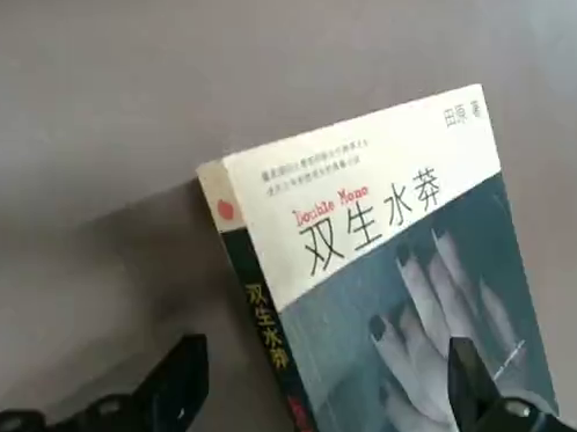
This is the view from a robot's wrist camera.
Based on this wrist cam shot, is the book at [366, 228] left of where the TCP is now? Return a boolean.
false
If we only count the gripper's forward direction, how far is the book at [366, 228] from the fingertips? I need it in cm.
About 2 cm.
